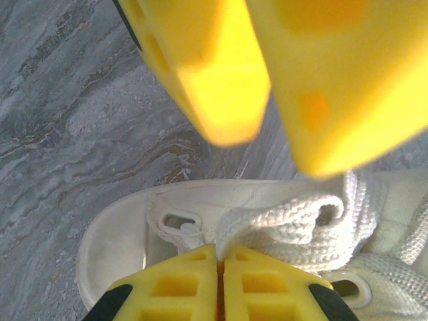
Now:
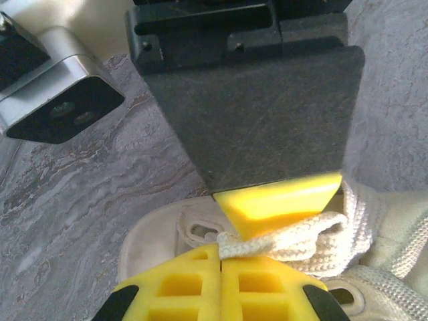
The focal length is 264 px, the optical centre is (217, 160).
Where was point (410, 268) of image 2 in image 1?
[419, 253]
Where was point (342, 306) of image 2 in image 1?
[347, 301]
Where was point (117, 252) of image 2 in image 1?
[75, 249]
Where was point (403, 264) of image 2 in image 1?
[413, 249]
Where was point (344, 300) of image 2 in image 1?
[347, 292]
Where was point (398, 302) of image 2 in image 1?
[412, 293]
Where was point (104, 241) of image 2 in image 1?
[59, 237]
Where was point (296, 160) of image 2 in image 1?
moved
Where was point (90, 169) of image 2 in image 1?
[39, 156]
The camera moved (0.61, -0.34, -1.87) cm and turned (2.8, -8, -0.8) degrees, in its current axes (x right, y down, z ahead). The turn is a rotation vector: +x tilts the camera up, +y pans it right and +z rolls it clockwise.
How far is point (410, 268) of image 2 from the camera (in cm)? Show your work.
Match in image 1: (419, 253)
Lens distortion: small
Corrected for the turn = (419, 253) rotated by (-2.8, 8, 0.8) degrees = (489, 285)
Disparity in x = 489 - 410 = 79 px
Pixels from centre = 489 - 217 = 272 px
Depth = (focal length · move right - pixels from centre · move ahead) / disparity = (264 · 0.61 - 272 · (-1.87)) / 79 = (161.04 - (-508.64)) / 79 = 669.68 / 79 = 8.5 cm
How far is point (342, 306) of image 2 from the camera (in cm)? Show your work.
Match in image 1: (347, 301)
Lens distortion: small
Corrected for the turn = (347, 301) rotated by (-2.8, 8, 0.8) degrees = (399, 334)
Disparity in x = 399 - 342 = 57 px
Pixels from centre = 399 - 217 = 182 px
Depth = (focal length · move right - pixels from centre · move ahead) / disparity = (264 · 0.61 - 182 · (-1.87)) / 57 = (161.04 - (-340.34)) / 57 = 501.38 / 57 = 8.8 cm
